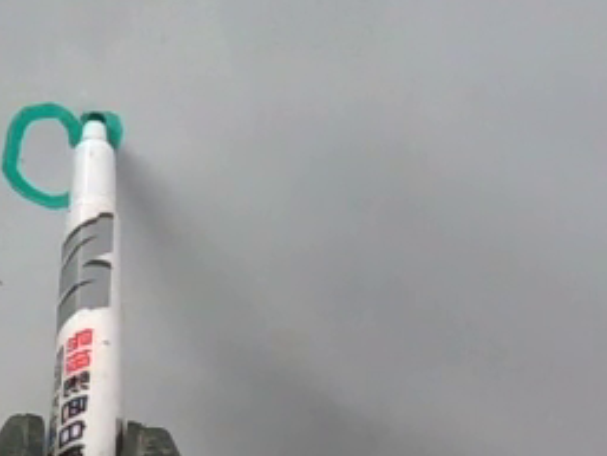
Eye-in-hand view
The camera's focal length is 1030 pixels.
I'm wondering how far the white marker at (83, 331) is from the spot at (128, 81).
[A] 7 centimeters [B] 3 centimeters [C] 2 centimeters [D] 1 centimeter
A
Tell me how far into the scene the white marker at (83, 331) sits, measured from the camera.
[A] 3 centimeters [B] 15 centimeters [C] 1 centimeter [D] 7 centimeters
B
quick q: the spot at (565, 440) under 11 centimeters from the cam?
[A] No [B] Yes
A
How far is the spot at (440, 402) from me, looking through this camera?
[A] 26 centimeters [B] 92 centimeters [C] 49 centimeters
A
does the spot at (128, 81) exceed 10 centimeters in distance from the camera
[A] No [B] Yes
B
For this image, determine the depth of the spot at (376, 76).
[A] 21 centimeters [B] 13 centimeters
A
At what distance from the camera does the spot at (206, 150) appear?
[A] 86 centimeters [B] 21 centimeters [C] 42 centimeters
B
How far does the camera sit from the spot at (343, 5)?
[A] 10 centimeters [B] 40 centimeters [C] 20 centimeters [D] 79 centimeters
C
